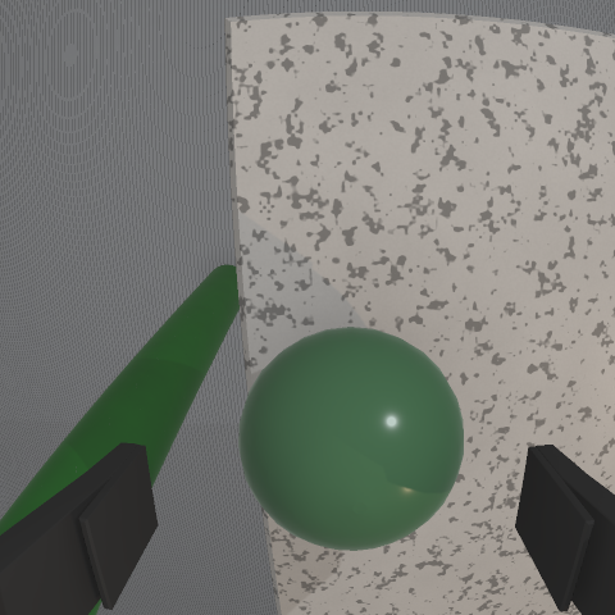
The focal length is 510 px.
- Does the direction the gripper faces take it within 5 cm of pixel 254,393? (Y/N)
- Y
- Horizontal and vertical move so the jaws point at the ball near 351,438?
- right 0.3 cm / up 1.8 cm
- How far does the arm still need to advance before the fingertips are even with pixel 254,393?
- 1.1 cm
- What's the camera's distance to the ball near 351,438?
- 9.9 cm
